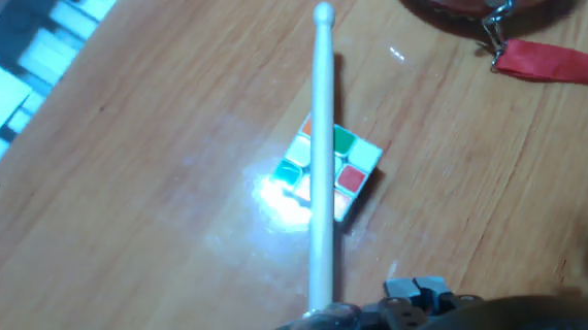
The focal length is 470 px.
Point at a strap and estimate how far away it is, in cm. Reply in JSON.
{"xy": [534, 61], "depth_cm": 35.3}
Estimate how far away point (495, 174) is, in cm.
34.8
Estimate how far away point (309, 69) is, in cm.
36.3
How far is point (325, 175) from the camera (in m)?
0.282
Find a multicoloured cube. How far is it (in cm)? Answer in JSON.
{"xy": [358, 154], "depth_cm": 29.4}
